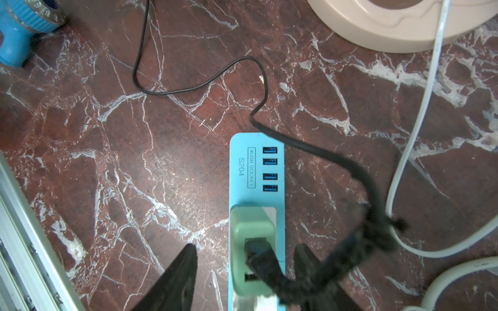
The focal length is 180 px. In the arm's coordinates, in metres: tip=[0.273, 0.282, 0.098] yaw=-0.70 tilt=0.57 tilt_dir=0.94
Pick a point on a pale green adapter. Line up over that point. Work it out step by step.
Pale green adapter: pixel (254, 223)
Spot straight below the gripper: (246, 242)
Error right in the image: about 0.004 m
Error up in the image: about 0.010 m
Image right, in the arm's axes = (cos(yaw), sin(yaw)) = (cos(-0.70), sin(-0.70)) = (0.765, -0.644)
Image up, in the arm's axes = (-sin(yaw), cos(yaw)) = (0.644, 0.765)
Move = error right * image right + error up * image up = 0.004 * (0.765, -0.644) + 0.010 * (0.644, 0.765) = (0.010, 0.005) m
Target = tip + move = (0.273, 0.282) + (0.010, 0.005) = (0.283, 0.287) m
Distance to move = sqrt(0.010^2 + 0.005^2) = 0.011 m
Lined up to begin with (within 0.02 m)? 0.011 < 0.02, so yes
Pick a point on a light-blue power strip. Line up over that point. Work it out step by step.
Light-blue power strip: pixel (256, 167)
Spot straight below the gripper: (246, 242)
Error right in the image: about 0.007 m
Error up in the image: about 0.045 m
Image right, in the arm's axes = (cos(yaw), sin(yaw)) = (cos(-0.70), sin(-0.70)) = (0.765, -0.644)
Image up, in the arm's axes = (-sin(yaw), cos(yaw)) = (0.644, 0.765)
Move = error right * image right + error up * image up = 0.007 * (0.765, -0.644) + 0.045 * (0.644, 0.765) = (0.034, 0.030) m
Target = tip + move = (0.273, 0.282) + (0.034, 0.030) = (0.307, 0.312) m
Distance to move = sqrt(0.034^2 + 0.030^2) = 0.045 m
Lined up to begin with (within 0.02 m)? 0.045 >= 0.02, so no
